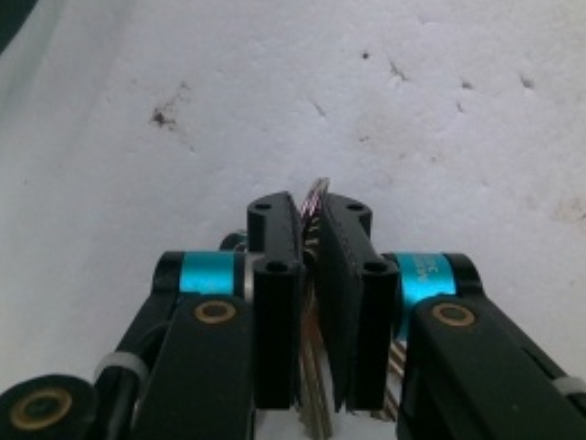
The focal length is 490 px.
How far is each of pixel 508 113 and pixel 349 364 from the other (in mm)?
77

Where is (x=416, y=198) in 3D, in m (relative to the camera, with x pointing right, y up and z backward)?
(0.030, 0.005, -0.122)

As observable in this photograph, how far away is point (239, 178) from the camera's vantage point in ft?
0.396

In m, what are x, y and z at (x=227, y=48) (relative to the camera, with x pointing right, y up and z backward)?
(-0.016, 0.042, -0.118)

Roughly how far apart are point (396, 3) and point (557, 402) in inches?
3.80

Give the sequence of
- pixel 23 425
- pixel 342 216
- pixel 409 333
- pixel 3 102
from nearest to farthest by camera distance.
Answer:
pixel 23 425 → pixel 409 333 → pixel 342 216 → pixel 3 102

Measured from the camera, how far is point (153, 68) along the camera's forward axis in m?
0.118

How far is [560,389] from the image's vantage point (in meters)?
0.061

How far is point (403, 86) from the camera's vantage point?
12.0cm

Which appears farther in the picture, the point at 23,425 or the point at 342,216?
the point at 342,216

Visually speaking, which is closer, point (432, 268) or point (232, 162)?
point (432, 268)

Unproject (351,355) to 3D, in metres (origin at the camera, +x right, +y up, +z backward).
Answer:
(0.009, -0.021, -0.078)

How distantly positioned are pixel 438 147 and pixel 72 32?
95 mm

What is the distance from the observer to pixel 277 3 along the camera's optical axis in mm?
118

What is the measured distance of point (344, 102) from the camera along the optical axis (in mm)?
120

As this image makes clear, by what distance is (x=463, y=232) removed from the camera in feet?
0.402

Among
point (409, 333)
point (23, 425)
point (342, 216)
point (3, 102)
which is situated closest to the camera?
point (23, 425)

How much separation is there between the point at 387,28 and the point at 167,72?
0.055m

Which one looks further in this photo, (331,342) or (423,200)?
(423,200)

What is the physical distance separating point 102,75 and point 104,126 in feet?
0.042

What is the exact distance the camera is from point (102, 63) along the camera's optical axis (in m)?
0.118

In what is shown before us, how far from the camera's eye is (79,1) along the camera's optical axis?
0.116 metres

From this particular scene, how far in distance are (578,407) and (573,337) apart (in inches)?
2.95
